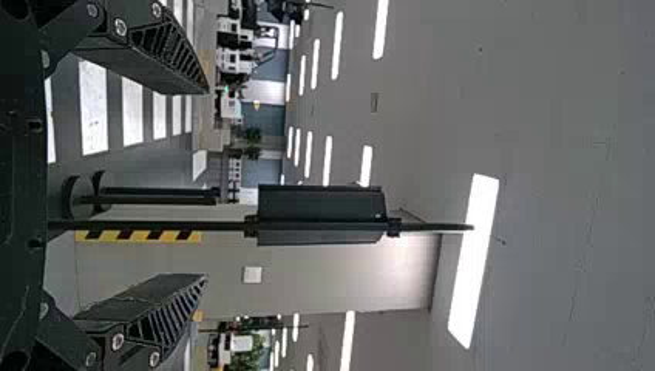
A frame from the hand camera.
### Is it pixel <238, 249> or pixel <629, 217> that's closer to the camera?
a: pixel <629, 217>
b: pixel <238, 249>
a

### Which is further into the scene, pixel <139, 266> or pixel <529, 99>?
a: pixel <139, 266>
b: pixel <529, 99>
a

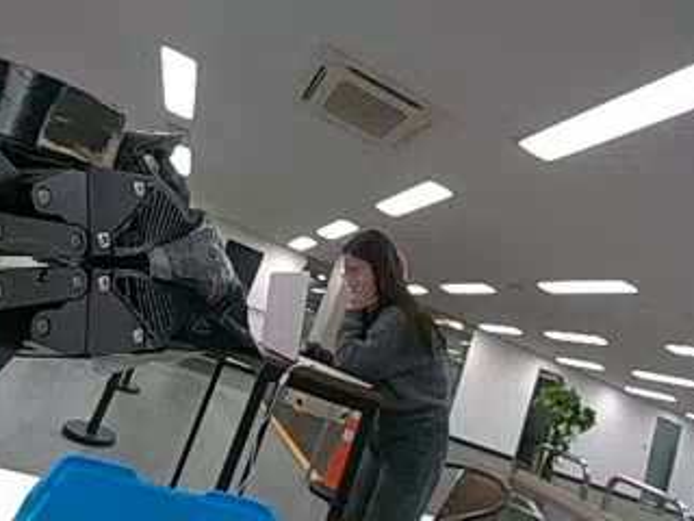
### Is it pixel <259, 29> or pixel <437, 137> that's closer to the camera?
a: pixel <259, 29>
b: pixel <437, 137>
a

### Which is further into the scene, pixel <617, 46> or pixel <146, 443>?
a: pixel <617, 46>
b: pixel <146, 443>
b

